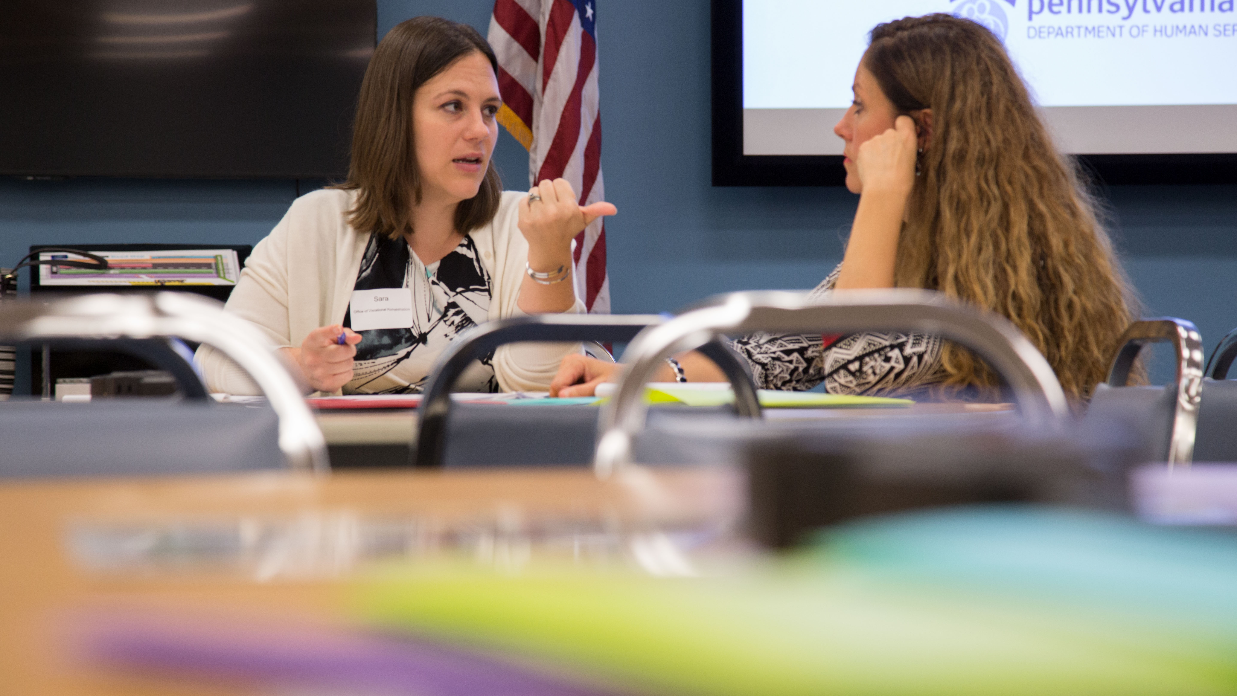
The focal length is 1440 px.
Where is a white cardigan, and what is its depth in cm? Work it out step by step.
Pixel: (330, 270)
Endpoints: (238, 281), (583, 304)
Apparent size = sqrt((583 - 238)**2 + (304 - 281)**2) = 346 px
Actual size ~ 54.5 cm
Depth = focal length * actual size / apparent size = 1440 * 54.5 / 346 = 226.8 cm
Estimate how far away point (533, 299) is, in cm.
215.0
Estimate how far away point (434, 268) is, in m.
2.289
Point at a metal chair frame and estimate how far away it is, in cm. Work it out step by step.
Pixel: (828, 320)
Endpoints: (627, 364), (1024, 338)
Apparent size = sqrt((1024 - 627)**2 + (364 - 338)**2) = 398 px
Actual size ~ 32.1 cm
Depth = focal length * actual size / apparent size = 1440 * 32.1 / 398 = 116.1 cm
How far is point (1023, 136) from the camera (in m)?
1.977
